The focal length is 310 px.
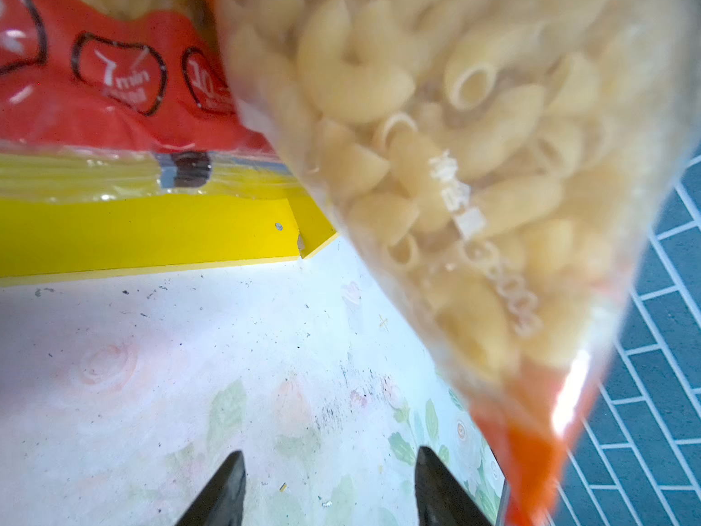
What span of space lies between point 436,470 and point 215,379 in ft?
0.707

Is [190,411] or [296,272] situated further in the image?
[296,272]

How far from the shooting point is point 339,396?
32.9 centimetres

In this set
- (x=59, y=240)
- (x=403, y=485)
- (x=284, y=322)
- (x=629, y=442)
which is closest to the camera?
(x=59, y=240)

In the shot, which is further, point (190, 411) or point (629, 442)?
point (629, 442)

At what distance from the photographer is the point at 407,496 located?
338mm

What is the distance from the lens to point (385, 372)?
1.319 feet

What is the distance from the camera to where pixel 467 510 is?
0.066 m

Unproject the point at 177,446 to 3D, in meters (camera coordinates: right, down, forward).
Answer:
(-0.123, 0.122, 0.202)

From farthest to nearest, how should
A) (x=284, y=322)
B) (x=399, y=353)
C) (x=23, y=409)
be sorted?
(x=399, y=353), (x=284, y=322), (x=23, y=409)

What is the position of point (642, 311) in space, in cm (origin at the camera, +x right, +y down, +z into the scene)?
(39.6, 6.4, 44.5)

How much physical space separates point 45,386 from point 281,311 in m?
0.188

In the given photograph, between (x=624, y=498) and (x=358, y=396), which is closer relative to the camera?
(x=358, y=396)

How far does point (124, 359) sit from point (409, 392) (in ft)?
1.126

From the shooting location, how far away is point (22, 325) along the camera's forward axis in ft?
0.563

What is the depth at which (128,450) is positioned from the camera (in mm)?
182

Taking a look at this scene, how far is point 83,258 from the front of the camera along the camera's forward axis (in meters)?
0.202

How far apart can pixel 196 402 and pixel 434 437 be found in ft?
1.092

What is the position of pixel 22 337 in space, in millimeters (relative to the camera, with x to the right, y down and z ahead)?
(-200, 42, 170)

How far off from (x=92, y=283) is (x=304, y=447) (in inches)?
8.45

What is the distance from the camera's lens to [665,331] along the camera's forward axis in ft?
1.425

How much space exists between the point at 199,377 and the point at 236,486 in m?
0.183

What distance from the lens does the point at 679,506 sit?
45.3 cm
